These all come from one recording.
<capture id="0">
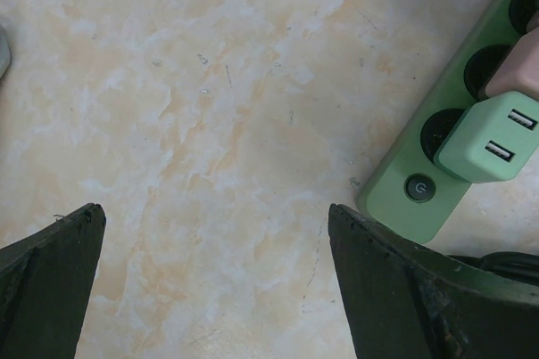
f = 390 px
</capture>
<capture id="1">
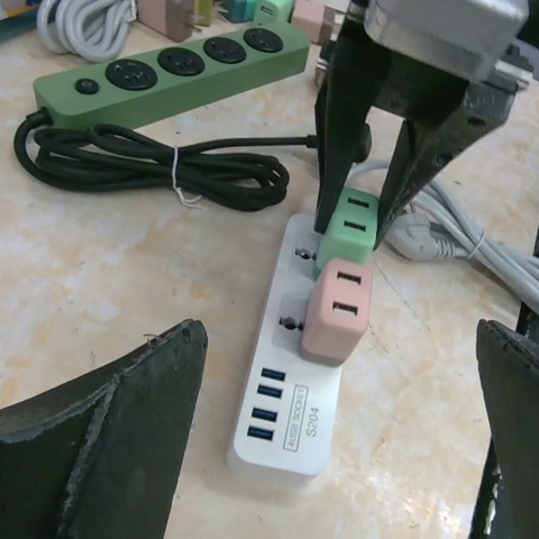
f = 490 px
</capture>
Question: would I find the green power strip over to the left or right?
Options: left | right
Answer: left

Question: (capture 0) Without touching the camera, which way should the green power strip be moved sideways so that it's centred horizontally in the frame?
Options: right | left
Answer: left

